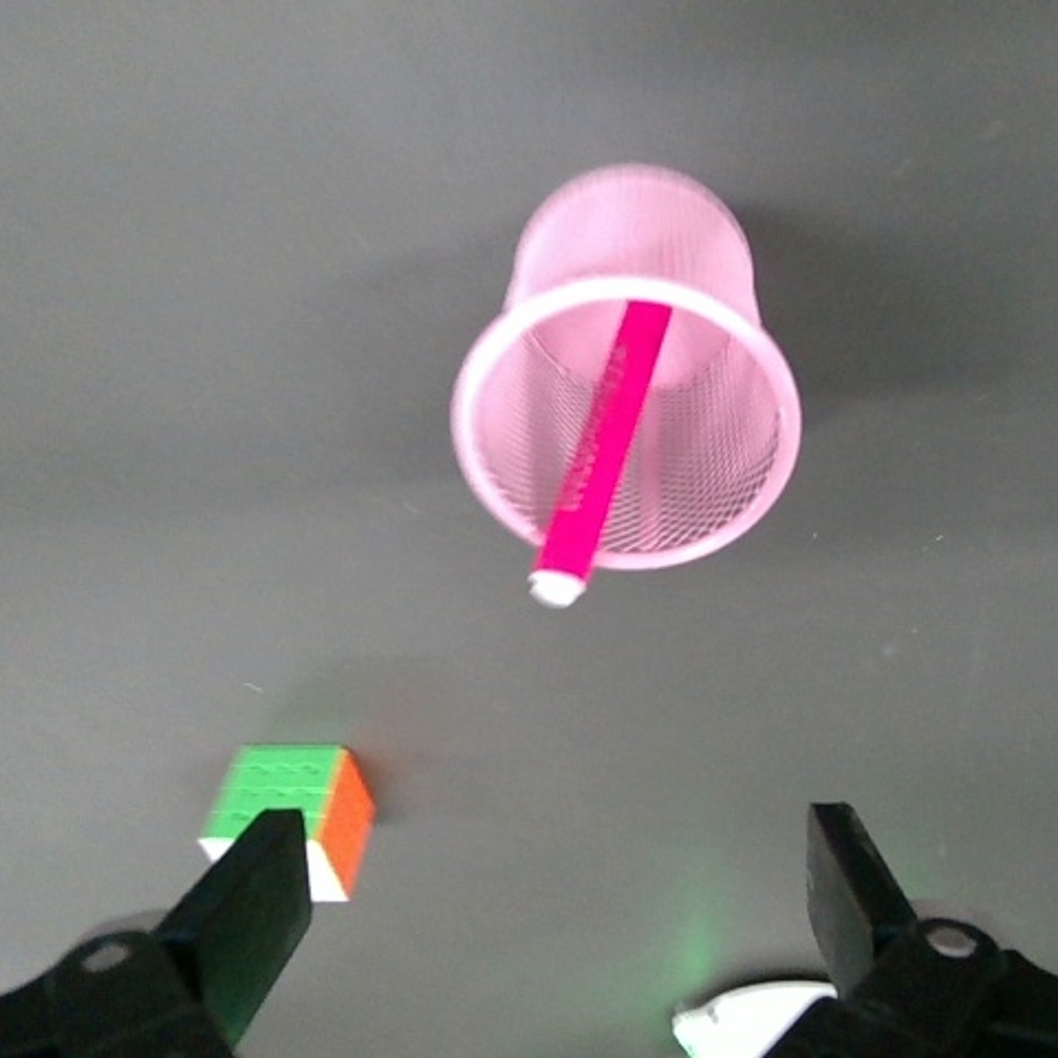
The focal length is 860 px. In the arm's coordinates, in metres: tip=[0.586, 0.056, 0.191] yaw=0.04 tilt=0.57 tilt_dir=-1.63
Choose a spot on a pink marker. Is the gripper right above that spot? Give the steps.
Pink marker: at (560, 571)
Spot straight below the gripper: (592, 578)
Gap right in the picture ≈ -0.008 m
Gap up in the picture ≈ 0.004 m
Picture right, in the arm's axes = (cos(yaw), sin(yaw)) = (cos(0.04), sin(0.04)) = (0.999, 0.040)
Picture up, in the arm's axes = (-sin(yaw), cos(yaw)) = (-0.040, 0.999)
Move = gap right * picture right + gap up * picture up = -0.008 * (0.999, 0.040) + 0.004 * (-0.040, 0.999) = (-0.008, 0.004) m
New position = tip + move = (0.586, 0.056) + (-0.008, 0.004) = (0.578, 0.060) m
Length of the move = sqrt((-0.008)^2 + 0.004^2) = 0.009 m
Lined up (within 0.02 m)? 0.009 < 0.02, so yes
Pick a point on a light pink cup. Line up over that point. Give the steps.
Light pink cup: at (631, 232)
Spot straight below the gripper: (592, 578)
Gap right in the picture ≈ 0.009 m
Gap up in the picture ≈ 0.076 m
Picture right, in the arm's axes = (cos(yaw), sin(yaw)) = (cos(0.04), sin(0.04)) = (0.999, 0.040)
Picture up, in the arm's axes = (-sin(yaw), cos(yaw)) = (-0.040, 0.999)
Move = gap right * picture right + gap up * picture up = 0.009 * (0.999, 0.040) + 0.076 * (-0.040, 0.999) = (0.006, 0.076) m
New position = tip + move = (0.586, 0.056) + (0.006, 0.076) = (0.592, 0.132) m
Length of the move = sqrt(0.006^2 + 0.076^2) = 0.076 m
Already lined up (within 0.02 m)? 0.076 >= 0.02, so no
